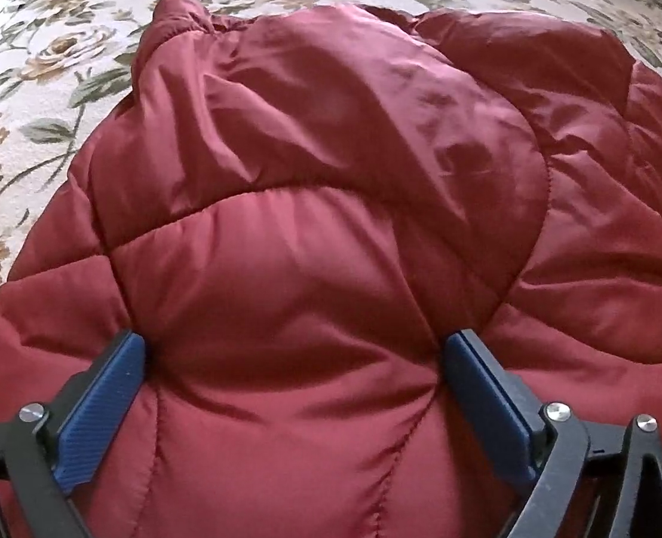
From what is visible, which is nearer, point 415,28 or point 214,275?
point 214,275

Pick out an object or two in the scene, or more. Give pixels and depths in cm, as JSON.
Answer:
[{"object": "dark red quilted jacket", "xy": [342, 137], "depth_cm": 11.5}]

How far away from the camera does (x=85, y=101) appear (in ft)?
0.85

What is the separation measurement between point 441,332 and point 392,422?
31 mm

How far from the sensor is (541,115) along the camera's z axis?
0.13m

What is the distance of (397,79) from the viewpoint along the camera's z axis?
123mm

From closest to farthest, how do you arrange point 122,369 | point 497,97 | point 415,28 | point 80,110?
point 122,369
point 497,97
point 415,28
point 80,110

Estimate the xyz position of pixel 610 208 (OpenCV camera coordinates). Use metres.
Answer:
(0.100, -0.018, 0.102)

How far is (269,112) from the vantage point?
4.76 inches

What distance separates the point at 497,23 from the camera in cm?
14.8

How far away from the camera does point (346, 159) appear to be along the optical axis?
113 mm

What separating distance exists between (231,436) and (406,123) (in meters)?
0.11

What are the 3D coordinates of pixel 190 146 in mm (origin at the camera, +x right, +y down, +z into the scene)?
(-47, -41, 114)

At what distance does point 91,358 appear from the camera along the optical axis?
0.10 meters

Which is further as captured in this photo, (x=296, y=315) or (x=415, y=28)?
(x=415, y=28)

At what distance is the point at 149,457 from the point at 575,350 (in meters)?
0.13

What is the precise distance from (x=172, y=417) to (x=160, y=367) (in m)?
0.02

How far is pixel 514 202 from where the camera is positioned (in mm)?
108
